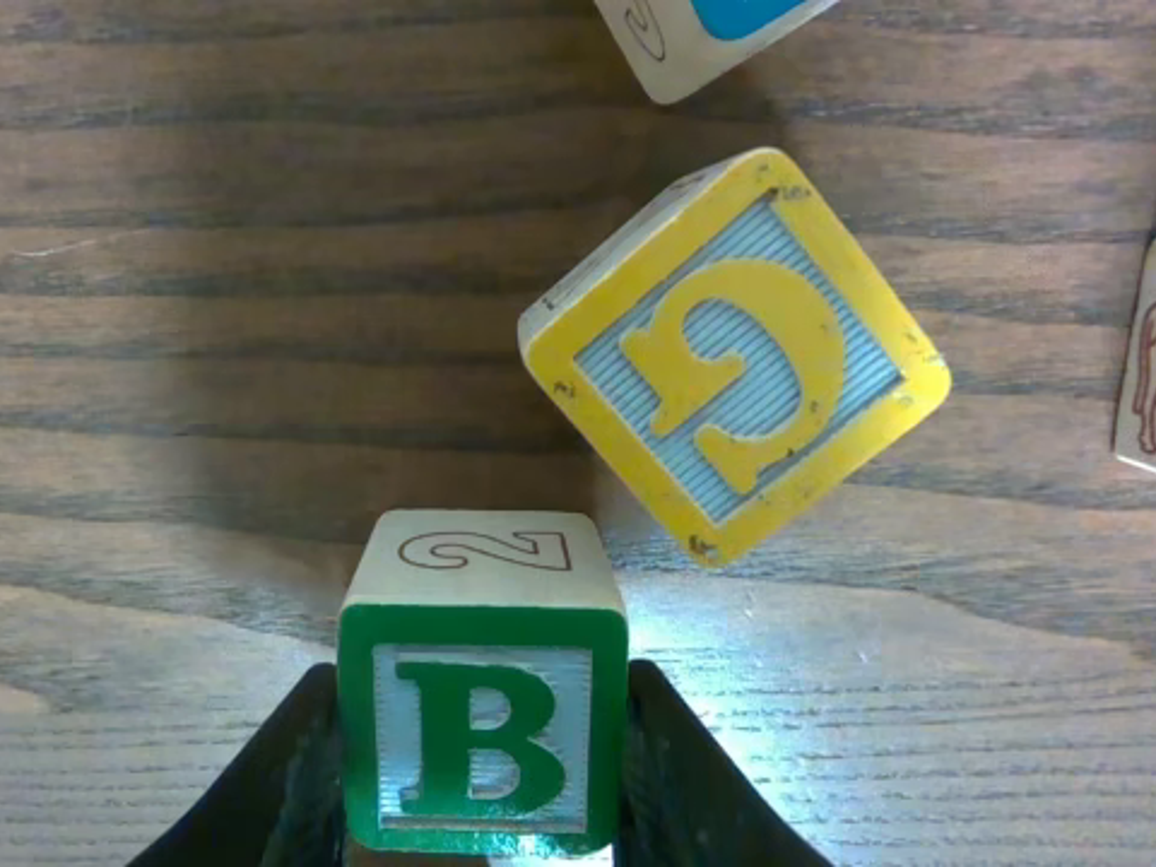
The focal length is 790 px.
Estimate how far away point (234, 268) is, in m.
0.104
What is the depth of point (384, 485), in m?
0.109
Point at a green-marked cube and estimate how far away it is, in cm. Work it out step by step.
Pixel: (482, 615)
Opposite edges: (340, 682), (624, 682)
Apparent size = 624 - 340 = 284 px
True size ≈ 2.9 cm
Distance = focal length · true size / apparent size = 790 · 2.9 / 284 = 8.1 cm
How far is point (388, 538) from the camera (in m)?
0.098
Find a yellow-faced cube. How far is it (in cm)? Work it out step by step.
Pixel: (733, 357)
Opposite edges: (602, 455), (862, 251)
Apparent size = √((862 - 602)² + (455 - 251)²) = 330 px
True size ≈ 3.0 cm
Distance = focal length · true size / apparent size = 790 · 3.0 / 330 = 7.2 cm
